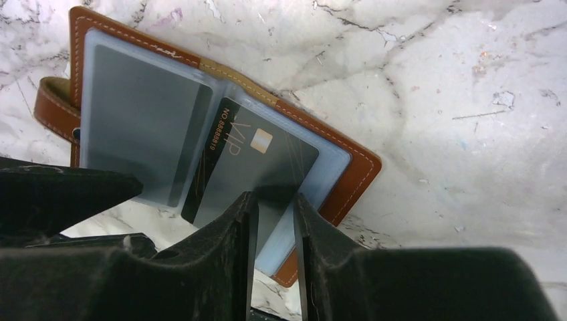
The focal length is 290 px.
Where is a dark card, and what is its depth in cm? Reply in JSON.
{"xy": [257, 158], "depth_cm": 14.5}
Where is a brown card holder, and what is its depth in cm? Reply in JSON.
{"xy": [57, 100], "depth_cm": 14.8}
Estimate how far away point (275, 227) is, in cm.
15.9
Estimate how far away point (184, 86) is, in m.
0.137
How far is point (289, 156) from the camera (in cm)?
14.0
